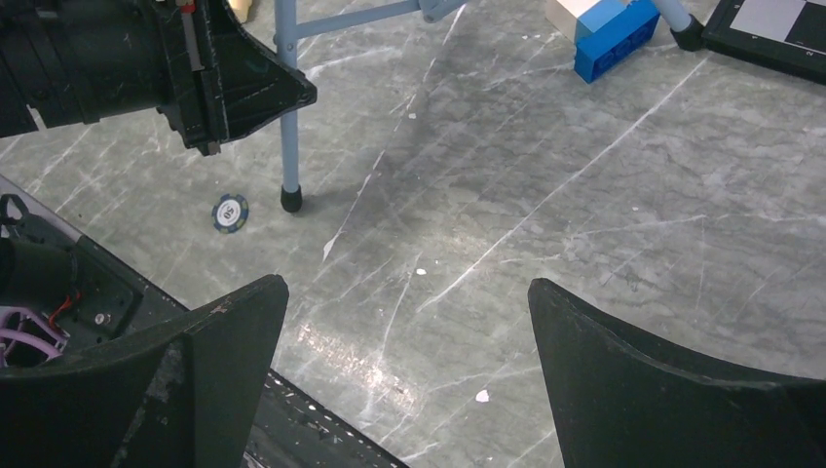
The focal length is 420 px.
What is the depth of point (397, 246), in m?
0.359
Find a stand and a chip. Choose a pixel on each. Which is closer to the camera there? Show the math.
Stand: at (290, 31), depth: about 26.6 cm
Chip: at (231, 212), depth: about 40.9 cm
Comparison: 26.6 < 40.9
Closer to the camera: stand
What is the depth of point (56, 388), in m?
0.057
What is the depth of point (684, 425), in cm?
6.1
